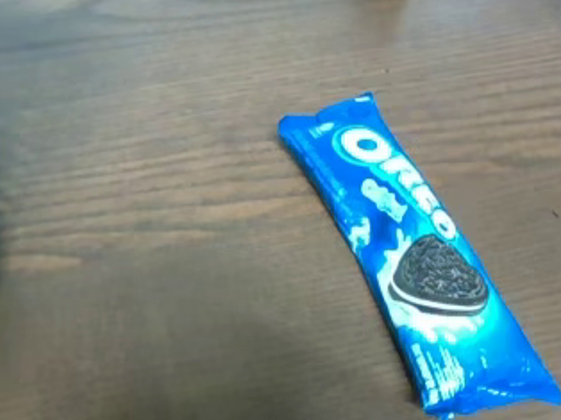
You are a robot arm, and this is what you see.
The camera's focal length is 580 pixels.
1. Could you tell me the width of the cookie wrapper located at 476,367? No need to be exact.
Around 5 cm, I'd say.
